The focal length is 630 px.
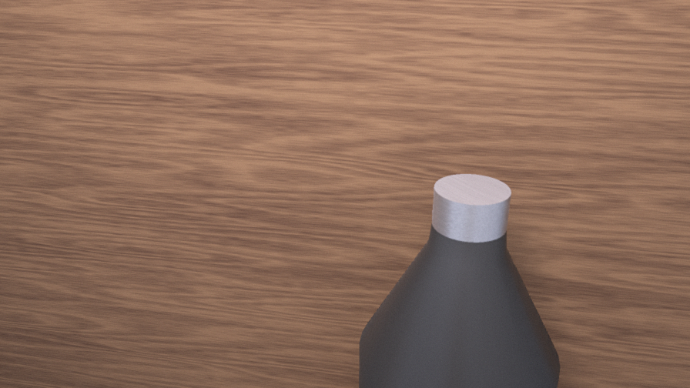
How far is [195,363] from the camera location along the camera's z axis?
40.0cm

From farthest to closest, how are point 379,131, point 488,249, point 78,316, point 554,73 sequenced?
1. point 78,316
2. point 379,131
3. point 554,73
4. point 488,249

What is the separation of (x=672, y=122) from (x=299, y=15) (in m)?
0.18

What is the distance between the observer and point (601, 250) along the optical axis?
319 mm

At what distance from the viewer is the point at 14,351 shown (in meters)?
0.42

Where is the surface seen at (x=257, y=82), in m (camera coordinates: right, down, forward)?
(-0.044, -0.055, 0.315)

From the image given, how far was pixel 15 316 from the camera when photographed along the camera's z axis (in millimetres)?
412

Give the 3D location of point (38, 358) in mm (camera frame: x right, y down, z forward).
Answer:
(-205, 110, 424)

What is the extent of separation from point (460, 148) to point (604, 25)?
0.08 m

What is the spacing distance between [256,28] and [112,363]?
24.6 cm

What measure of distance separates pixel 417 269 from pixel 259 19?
14.0 centimetres

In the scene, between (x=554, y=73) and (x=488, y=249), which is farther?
(x=554, y=73)

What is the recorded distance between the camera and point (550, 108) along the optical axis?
0.29 meters

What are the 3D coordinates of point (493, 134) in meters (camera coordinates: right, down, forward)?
(0.071, -0.029, 0.304)

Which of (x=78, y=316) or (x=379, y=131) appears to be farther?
(x=78, y=316)

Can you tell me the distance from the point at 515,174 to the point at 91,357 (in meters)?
0.29

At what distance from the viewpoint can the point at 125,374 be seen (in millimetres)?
415

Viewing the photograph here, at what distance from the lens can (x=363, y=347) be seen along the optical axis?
0.28 metres

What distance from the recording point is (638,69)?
0.28 metres

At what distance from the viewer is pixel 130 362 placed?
41.0 cm

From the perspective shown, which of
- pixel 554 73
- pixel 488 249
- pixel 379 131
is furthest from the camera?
pixel 379 131

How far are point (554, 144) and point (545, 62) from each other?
0.130 feet

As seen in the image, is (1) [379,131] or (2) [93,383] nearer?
(1) [379,131]
